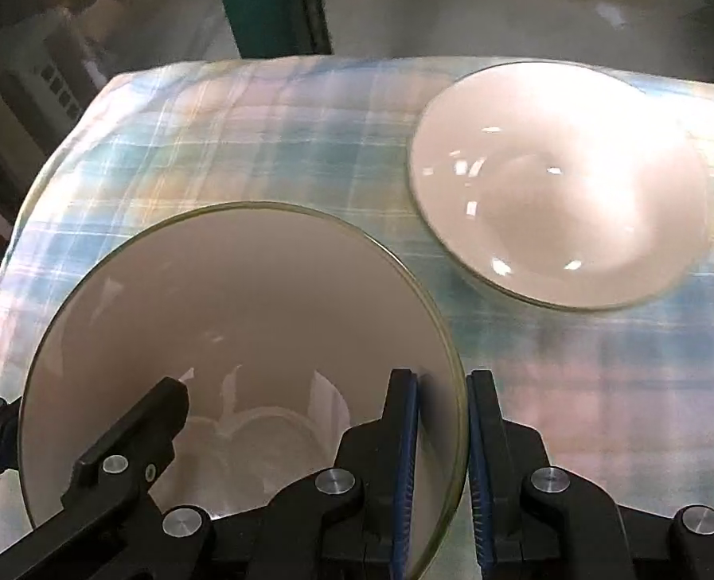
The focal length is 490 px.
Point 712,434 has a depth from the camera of 7 inches.
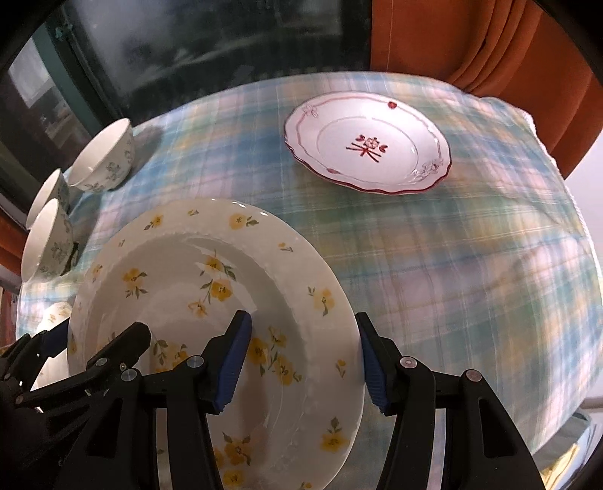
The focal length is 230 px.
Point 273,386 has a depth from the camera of 4 inches.
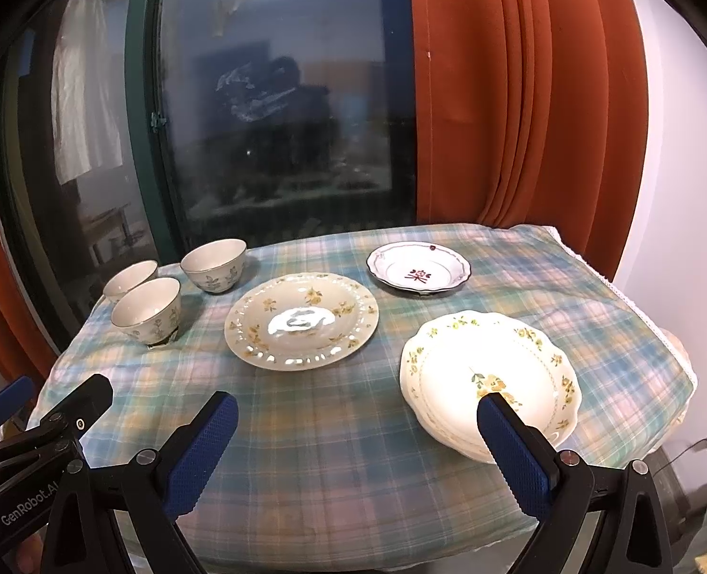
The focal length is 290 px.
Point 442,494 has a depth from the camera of 8 inches.
